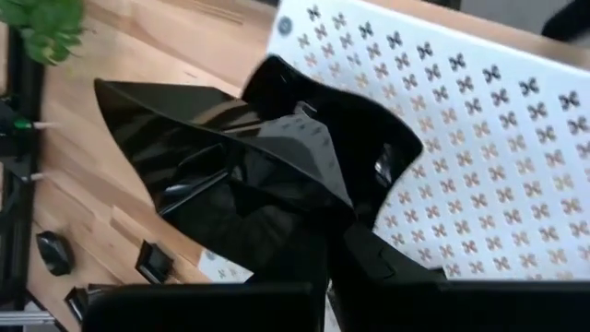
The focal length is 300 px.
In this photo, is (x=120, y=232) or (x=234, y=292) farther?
(x=120, y=232)

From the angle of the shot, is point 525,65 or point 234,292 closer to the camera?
point 234,292

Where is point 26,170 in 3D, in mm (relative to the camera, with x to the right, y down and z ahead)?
(-518, 9, 558)

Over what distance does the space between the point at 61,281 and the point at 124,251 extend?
24.0 centimetres

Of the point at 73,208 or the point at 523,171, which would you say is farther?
the point at 73,208

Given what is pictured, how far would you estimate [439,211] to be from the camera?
0.157 metres

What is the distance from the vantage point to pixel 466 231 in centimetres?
15.3

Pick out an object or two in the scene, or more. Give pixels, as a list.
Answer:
- glossy black plate (230, 175)

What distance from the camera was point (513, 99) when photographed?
0.135m

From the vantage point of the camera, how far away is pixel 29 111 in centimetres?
52.9

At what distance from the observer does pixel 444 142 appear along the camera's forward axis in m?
0.150

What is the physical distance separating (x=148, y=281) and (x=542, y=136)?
54.6cm

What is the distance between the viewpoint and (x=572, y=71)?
125 millimetres

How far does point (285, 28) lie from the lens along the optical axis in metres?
0.175

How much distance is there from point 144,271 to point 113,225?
10.4cm

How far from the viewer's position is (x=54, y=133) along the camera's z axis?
0.535m

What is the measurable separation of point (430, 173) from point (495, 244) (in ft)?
0.154

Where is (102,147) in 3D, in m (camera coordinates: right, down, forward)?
(-0.323, -0.030, 0.483)
